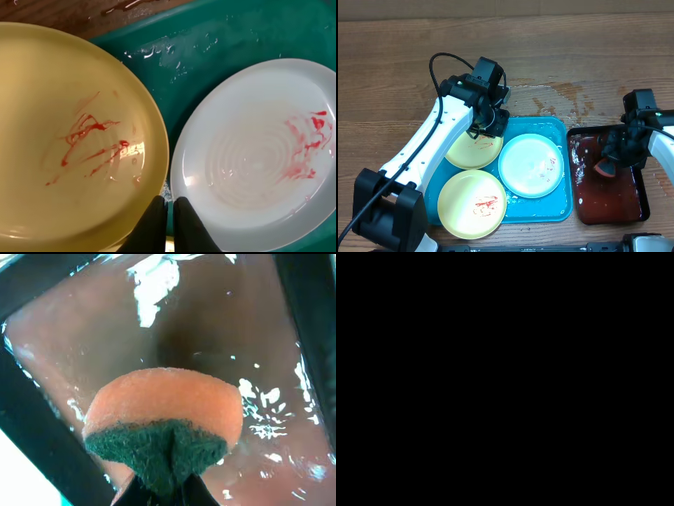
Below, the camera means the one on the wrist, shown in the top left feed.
What's the sideways correction so the jaws line up with the white plate located at (265,138)?
Right: 88 millimeters.

How far should the end effector advance along its axis to be level with the white plate located at (265,138)?
~121 millimeters.

